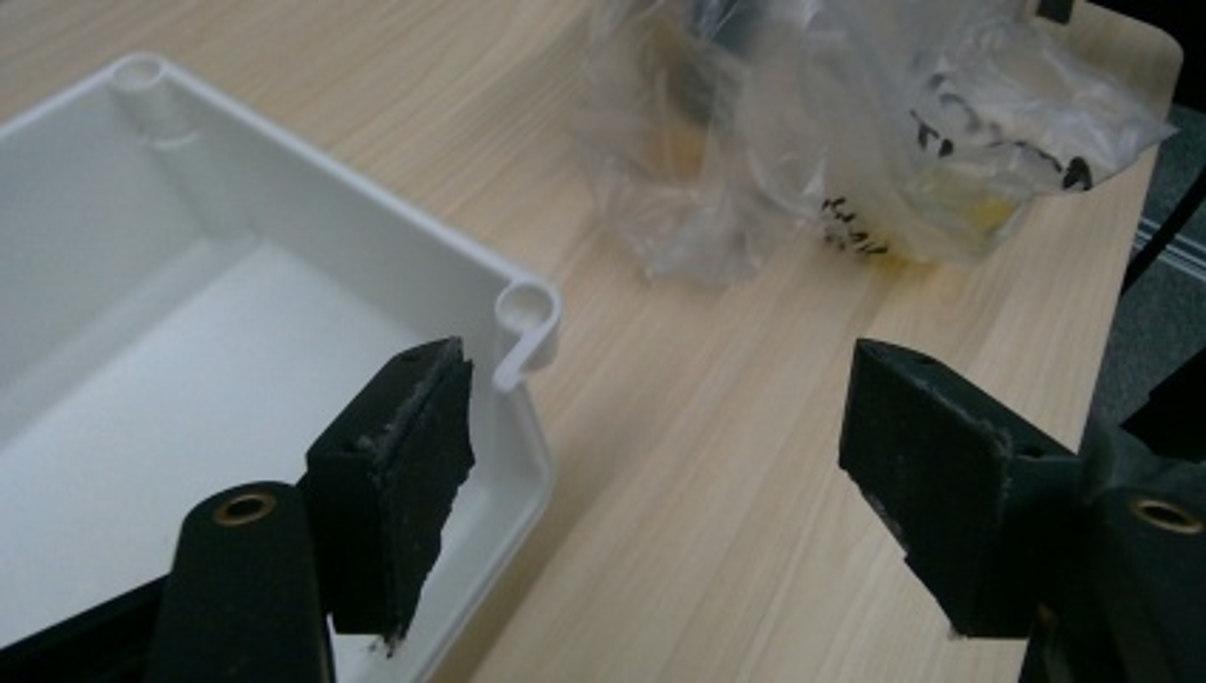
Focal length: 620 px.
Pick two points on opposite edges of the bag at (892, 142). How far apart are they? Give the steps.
Physical span ≈ 25.6 cm
Opposite edges: (581, 142), (1153, 142)
Span in pixels = 1153 - 581 = 572 px
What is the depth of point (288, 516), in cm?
6.4
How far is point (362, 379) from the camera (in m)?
0.252
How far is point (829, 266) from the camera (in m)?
0.297
